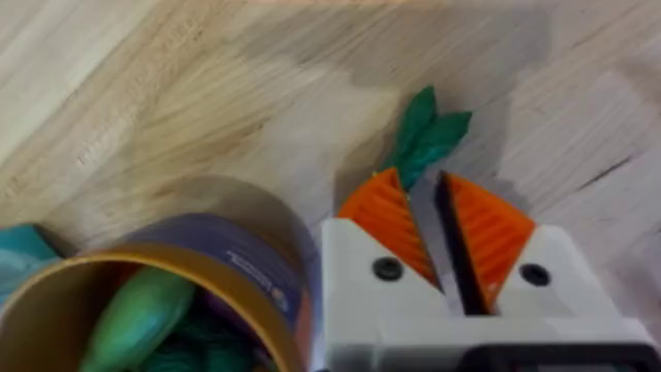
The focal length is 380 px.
<question>Please determine whether the bucket located at (x=223, y=274) is closer to the camera than pixel (x=33, y=159). Format: JSON</question>
<answer>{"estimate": true}</answer>
<question>Work out how far the vegetable located at (x=423, y=131) is from the camera's viewpoint. (in meters) Format: JSON</question>
<answer>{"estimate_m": 0.213}</answer>
<question>Camera-to-pixel (x=474, y=160) range, in meters? Format: JSON</question>
<answer>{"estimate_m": 0.215}</answer>
<question>Estimate the camera's range to pixel (x=97, y=276). (in meters) Format: JSON</question>
<answer>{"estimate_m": 0.202}</answer>
<question>Determine whether pixel (x=253, y=219) is positioned at a distance of less than 0.4m from the camera. Format: JSON</question>
<answer>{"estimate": true}</answer>
<question>How far from the camera would you say pixel (x=503, y=168) is, in meters? Format: JSON</question>
<answer>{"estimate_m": 0.214}</answer>
<question>Between the vegetable located at (x=423, y=131) and pixel (x=97, y=276), how far is it, in meters? Format: JSON</question>
<answer>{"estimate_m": 0.195}</answer>
<question>How far back from the lens is pixel (x=279, y=93), in meters? Format: JSON</question>
<answer>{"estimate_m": 0.221}</answer>
